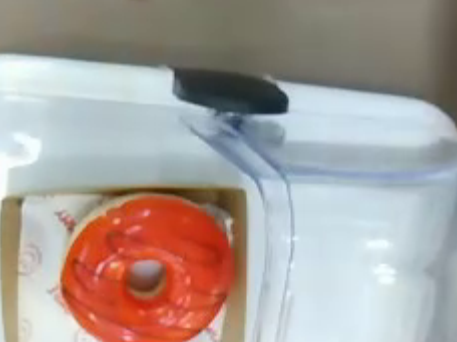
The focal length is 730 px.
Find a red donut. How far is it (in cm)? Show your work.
Pixel: (163, 229)
Opposite edges: (87, 331), (206, 212)
Span in pixels = √((206 − 87)² + (331 − 212)²) = 168 px
Actual span ≈ 9.2 cm
Depth = focal length × actual span / span in pixels = 730 × 9.2 / 168 = 40.0 cm
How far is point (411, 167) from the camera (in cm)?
40.6
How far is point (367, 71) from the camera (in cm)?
40.8
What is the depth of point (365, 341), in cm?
44.4
